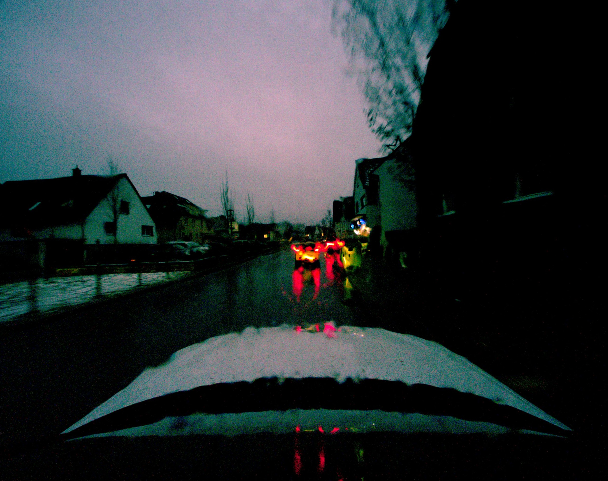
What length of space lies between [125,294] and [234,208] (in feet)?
42.3

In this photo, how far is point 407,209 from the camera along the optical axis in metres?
17.6

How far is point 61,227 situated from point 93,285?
65.1 ft

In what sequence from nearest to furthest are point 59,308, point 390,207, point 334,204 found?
point 59,308
point 390,207
point 334,204

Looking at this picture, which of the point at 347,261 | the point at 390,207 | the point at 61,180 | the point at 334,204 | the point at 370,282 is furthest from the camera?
the point at 334,204

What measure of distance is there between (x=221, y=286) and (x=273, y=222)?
3154 cm

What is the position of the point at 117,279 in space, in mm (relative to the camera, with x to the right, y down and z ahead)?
(-8228, 1701, 9818)

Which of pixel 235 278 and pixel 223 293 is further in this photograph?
pixel 235 278

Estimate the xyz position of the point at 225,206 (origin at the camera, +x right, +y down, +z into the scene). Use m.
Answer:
(-6.69, -2.60, 18.40)

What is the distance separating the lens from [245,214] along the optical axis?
25.1m

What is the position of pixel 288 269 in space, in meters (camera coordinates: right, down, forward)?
(-1.03, 1.57, 11.94)

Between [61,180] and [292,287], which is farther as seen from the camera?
[61,180]

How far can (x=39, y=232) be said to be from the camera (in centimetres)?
2135

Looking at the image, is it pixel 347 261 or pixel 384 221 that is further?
pixel 384 221

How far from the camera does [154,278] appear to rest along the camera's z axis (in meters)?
9.63

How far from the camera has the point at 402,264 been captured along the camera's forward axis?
11.1 m

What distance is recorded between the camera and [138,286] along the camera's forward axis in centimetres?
785

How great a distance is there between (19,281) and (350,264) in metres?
14.9

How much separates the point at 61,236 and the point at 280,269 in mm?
23292

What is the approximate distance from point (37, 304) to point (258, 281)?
19.2ft

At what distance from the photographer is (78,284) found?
8802 millimetres

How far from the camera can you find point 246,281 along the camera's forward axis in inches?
348

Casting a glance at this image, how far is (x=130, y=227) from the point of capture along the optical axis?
83.9 feet
